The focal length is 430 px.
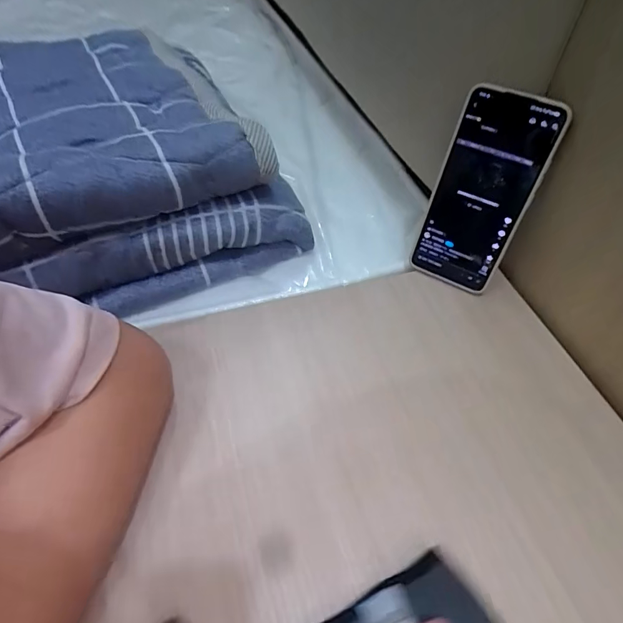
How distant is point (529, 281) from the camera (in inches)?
14.39

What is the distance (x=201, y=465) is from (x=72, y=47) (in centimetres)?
50.9

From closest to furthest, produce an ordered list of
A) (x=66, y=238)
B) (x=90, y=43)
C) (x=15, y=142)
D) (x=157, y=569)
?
(x=157, y=569) → (x=66, y=238) → (x=15, y=142) → (x=90, y=43)

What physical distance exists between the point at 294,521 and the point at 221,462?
65 mm

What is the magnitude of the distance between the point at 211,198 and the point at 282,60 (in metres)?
0.414

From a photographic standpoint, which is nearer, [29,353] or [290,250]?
[29,353]

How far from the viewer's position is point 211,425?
32.0cm

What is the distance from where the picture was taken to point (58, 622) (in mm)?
222

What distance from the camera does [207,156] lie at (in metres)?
0.342

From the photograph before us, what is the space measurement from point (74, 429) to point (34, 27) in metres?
0.956

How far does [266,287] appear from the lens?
428 millimetres

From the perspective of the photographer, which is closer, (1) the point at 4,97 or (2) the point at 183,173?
(2) the point at 183,173

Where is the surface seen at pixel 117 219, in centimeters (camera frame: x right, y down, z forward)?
(-15.5, -7.3, 34.4)

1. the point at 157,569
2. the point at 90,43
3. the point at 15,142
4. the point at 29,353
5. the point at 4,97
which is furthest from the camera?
the point at 90,43

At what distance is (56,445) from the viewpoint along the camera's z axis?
0.240 meters

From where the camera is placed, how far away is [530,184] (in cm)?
34.4

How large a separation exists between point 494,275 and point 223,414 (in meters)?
0.264

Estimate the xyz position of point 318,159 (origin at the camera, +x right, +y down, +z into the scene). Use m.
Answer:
(0.008, -0.179, 0.509)

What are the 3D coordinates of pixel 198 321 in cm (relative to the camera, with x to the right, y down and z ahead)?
(-10.3, 0.9, 39.0)

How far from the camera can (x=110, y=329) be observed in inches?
10.74

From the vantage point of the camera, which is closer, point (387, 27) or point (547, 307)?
point (387, 27)

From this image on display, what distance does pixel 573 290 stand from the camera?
34.0 centimetres

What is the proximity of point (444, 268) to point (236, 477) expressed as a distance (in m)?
0.260
